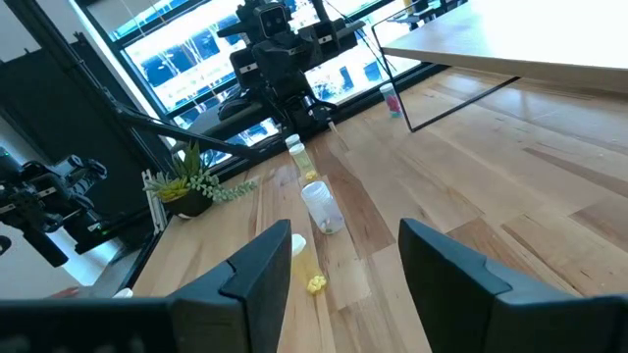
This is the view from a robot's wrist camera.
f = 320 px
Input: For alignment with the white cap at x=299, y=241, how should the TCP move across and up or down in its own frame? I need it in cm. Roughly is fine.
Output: 3 centimeters left, then 11 centimeters down.
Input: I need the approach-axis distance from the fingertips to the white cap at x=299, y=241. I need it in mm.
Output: ~163 millimeters.
